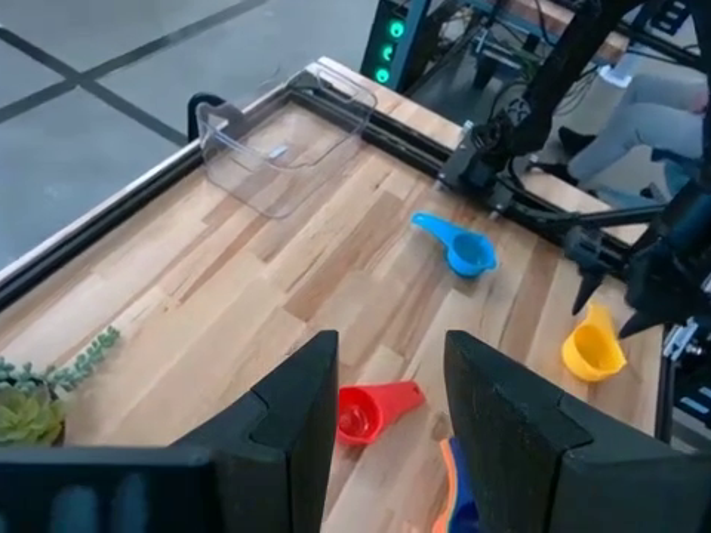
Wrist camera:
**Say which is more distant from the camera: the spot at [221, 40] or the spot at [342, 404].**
The spot at [221, 40].

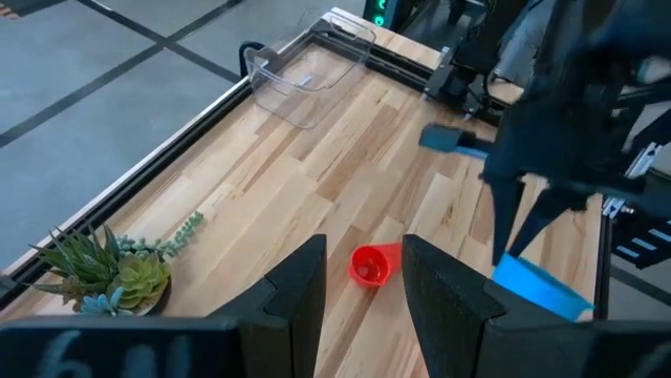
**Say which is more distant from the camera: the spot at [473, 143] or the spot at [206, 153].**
The spot at [206, 153].

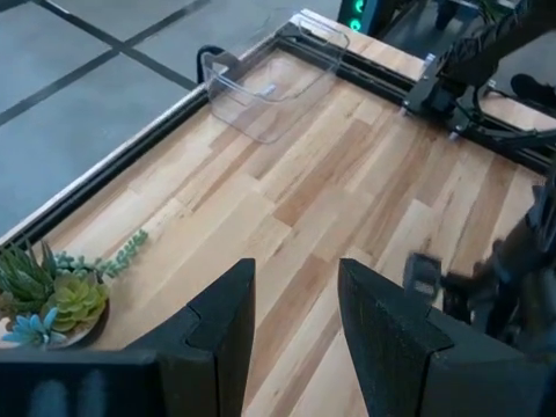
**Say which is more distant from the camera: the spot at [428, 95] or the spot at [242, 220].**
The spot at [428, 95].

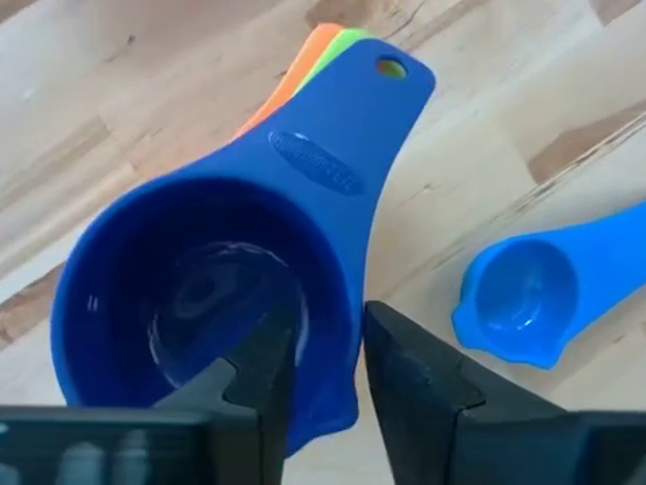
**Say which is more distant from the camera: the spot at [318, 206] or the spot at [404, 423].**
The spot at [318, 206].

